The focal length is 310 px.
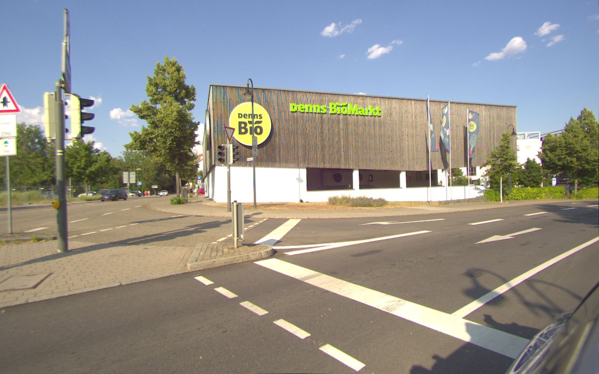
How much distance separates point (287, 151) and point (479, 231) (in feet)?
49.9

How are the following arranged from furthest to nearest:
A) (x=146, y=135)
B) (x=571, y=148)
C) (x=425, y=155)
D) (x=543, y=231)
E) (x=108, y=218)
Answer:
1. (x=571, y=148)
2. (x=425, y=155)
3. (x=146, y=135)
4. (x=108, y=218)
5. (x=543, y=231)

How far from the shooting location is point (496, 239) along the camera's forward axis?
8.39 metres

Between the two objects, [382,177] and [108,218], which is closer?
[108,218]

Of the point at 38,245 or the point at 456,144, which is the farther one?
the point at 456,144

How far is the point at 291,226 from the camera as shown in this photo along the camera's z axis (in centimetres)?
1071

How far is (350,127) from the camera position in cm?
2476

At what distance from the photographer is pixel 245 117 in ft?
71.8

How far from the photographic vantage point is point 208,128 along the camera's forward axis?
73.9 ft

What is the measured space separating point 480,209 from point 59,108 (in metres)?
19.8

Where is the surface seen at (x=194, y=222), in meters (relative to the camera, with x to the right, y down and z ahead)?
(-3.77, 1.43, 11.58)

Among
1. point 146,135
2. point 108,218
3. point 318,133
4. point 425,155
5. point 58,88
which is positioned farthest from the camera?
point 425,155

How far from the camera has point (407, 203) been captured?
70.5 feet

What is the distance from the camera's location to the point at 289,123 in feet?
76.2

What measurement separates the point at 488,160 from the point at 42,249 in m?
32.8

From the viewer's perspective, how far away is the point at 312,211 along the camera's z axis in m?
15.6

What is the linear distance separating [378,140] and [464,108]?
955cm

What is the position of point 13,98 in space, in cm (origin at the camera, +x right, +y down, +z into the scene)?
(-739, -216, 813)

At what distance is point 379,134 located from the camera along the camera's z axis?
25.6 m

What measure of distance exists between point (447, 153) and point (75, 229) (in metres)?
27.6

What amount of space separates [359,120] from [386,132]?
2651 millimetres

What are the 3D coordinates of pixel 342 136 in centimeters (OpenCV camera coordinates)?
(374, -357, 2453)

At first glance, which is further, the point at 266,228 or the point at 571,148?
the point at 571,148
